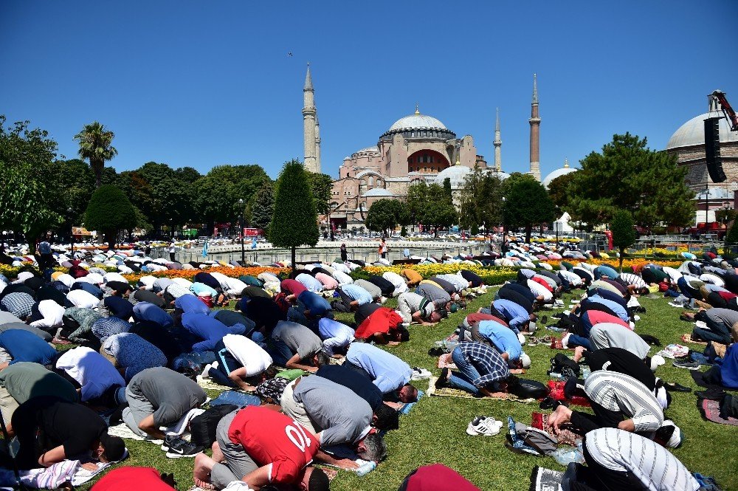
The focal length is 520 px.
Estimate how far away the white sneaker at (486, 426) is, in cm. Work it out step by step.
Edge pixels: (467, 425), (503, 426)
Physical span across the line of sight ≈ 34.6 cm
Span in the image = √((503 - 467)² + (426 - 425)²) = 36 px
Depth = focal length · physical span / span in the image = 520 · 34.6 / 36 = 499.8 cm
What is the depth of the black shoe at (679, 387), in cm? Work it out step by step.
Edge pixels: (663, 386), (691, 388)
Physical span across the line of sight ≈ 33.0 cm
Span in the image = √((691 - 663)² + (388 - 386)²) = 28 px
Depth = focal length · physical span / span in the image = 520 · 33.0 / 28 = 612.9 cm
